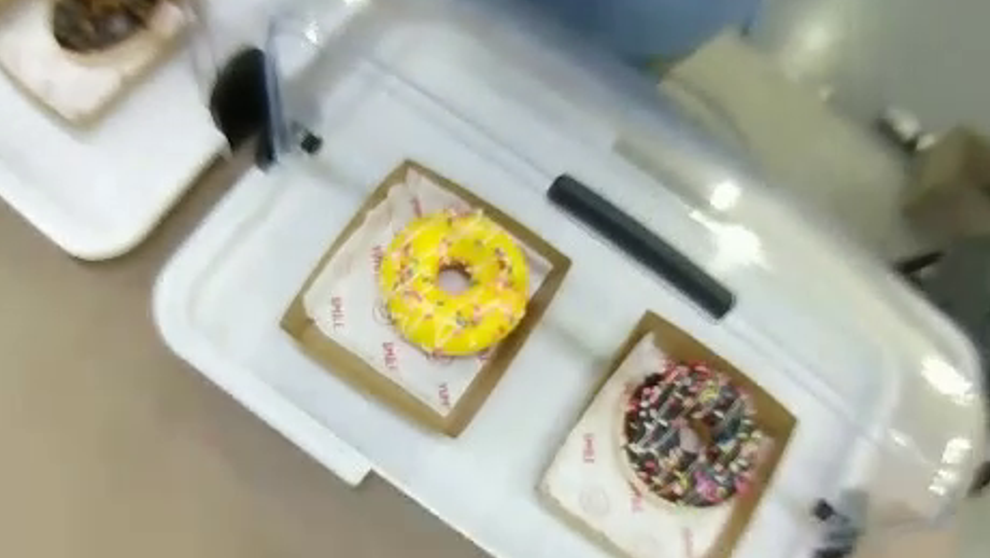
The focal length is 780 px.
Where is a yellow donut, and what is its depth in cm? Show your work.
Pixel: (442, 322)
Opposite edges: (379, 283), (528, 283)
Span in pixels = 528 - 379 = 149 px
Actual span ≈ 9.2 cm
Distance from the camera = focal length × actual span / span in pixels = 780 × 9.2 / 149 = 48.2 cm
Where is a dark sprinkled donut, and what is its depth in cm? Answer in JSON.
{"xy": [696, 444], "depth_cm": 47.6}
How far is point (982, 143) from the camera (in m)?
1.408
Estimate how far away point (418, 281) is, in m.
0.471
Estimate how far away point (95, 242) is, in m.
0.462
